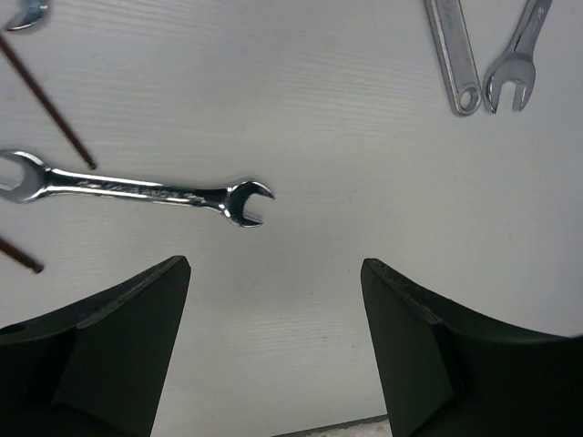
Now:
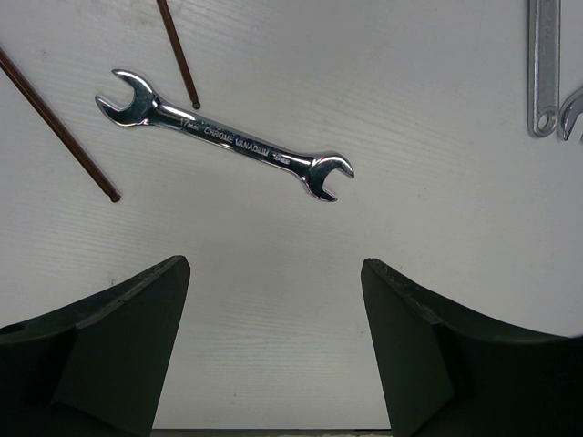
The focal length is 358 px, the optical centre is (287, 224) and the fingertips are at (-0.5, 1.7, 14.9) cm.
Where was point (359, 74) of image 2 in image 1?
[253, 97]
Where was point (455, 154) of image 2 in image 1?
[379, 150]
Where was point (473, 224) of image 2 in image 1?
[414, 213]
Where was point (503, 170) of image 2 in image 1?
[434, 156]
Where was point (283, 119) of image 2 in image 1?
[185, 159]
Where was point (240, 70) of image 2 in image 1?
[126, 122]
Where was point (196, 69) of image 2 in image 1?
[81, 131]
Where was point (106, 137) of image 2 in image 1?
[7, 217]
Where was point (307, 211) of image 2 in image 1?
[234, 239]
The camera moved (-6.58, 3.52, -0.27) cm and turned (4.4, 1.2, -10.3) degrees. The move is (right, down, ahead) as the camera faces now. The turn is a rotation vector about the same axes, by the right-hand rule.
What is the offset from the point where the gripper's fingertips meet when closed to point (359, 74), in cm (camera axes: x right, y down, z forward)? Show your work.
Match in image 1: (253, 97)
Lens distortion: small
Without the rotation = (253, 97) rotated by (-4.4, -1.2, 10.3) degrees = (267, 122)
Disparity in x = 267 − 359 = -92 px
Pixels from centre = 267 − 287 = -20 px
Depth = (focal length × move right − pixels from centre × move ahead) / disparity = (358 × (-6.58) − (-20) × (-0.27)) / (-92) = (-2355.64 − 5.4) / (-92) = -2361.04 / (-92) = 25.7 cm
Right of the camera = (x − centre x) × depth / focal length = (359 − 287) × 25.7 / 358 = 5.2 cm
Down from the camera = (y − centre y) × depth / focal length = (74 − 224) × 25.7 / 358 = -10.8 cm
Offset = (right, down, depth) − fingertips = (5.2, -10.8, 25.7) − (-0.5, 1.7, 14.9) = (5.7, -12.5, 10.8) cm
Between the fingers? no
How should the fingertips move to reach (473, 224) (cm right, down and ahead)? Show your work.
Match in image 1: (414, 213)
Lens distortion: small
Without the rotation = (414, 213) rotated by (-4.4, -1.2, 10.3) degrees = (403, 262)
Disparity in x = 403 − 473 = -70 px
Pixels from centre = 403 − 287 = 116 px
Depth = (focal length × move right − pixels from centre × move ahead) / disparity = (358 × (-6.58) − 116 × (-0.27)) / (-70) = (-2355.64 − (-31.32)) / (-70) = -2324.32 / (-70) = 33.2 cm
Right of the camera = (x − centre x) × depth / focal length = (473 − 287) × 33.2 / 358 = 17.2 cm
Down from the camera = (y − centre y) × depth / focal length = (224 − 224) × 33.2 / 358 = 0.0 cm
Offset = (right, down, depth) − fingertips = (17.2, 0.0, 33.2) − (-0.5, 1.7, 14.9) = (17.7, -1.7, 18.3) cm
Between the fingers? no
